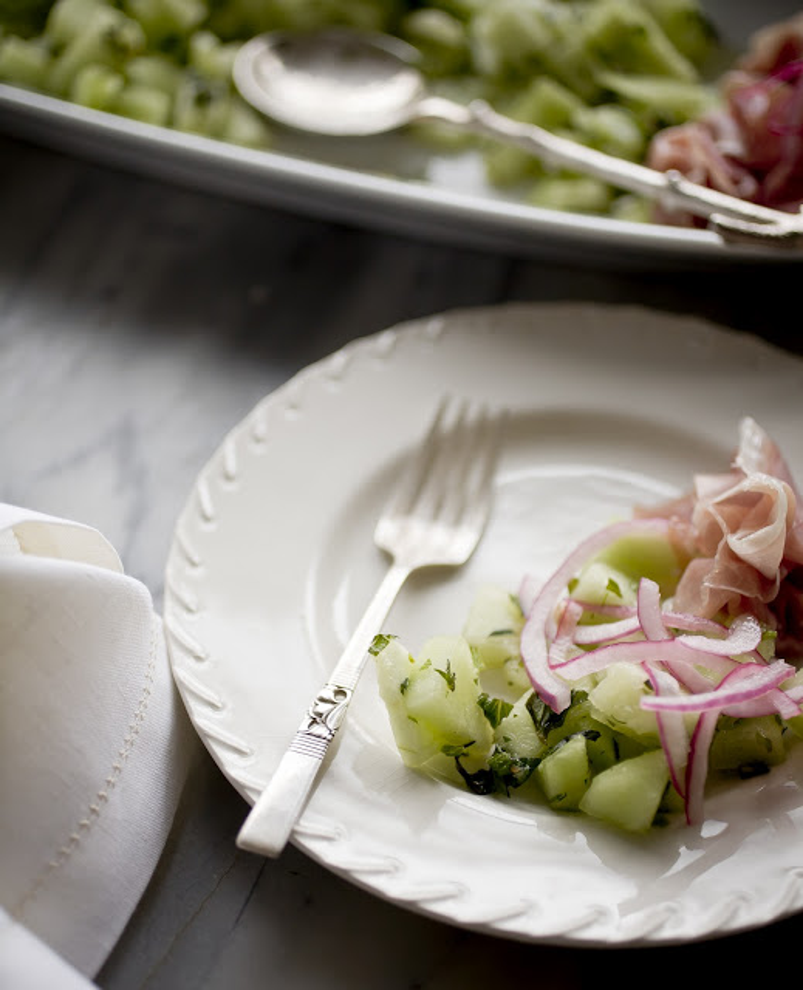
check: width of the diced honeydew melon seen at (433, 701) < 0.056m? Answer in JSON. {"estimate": true}
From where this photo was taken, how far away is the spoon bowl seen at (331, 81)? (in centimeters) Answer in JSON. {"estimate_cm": 66.9}
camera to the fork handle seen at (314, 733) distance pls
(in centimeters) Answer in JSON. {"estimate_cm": 42.5}
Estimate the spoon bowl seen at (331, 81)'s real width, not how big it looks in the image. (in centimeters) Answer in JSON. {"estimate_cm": 4.4}
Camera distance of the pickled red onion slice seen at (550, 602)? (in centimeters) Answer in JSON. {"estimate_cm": 45.4}
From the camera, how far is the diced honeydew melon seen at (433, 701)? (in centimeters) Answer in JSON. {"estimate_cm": 41.7}
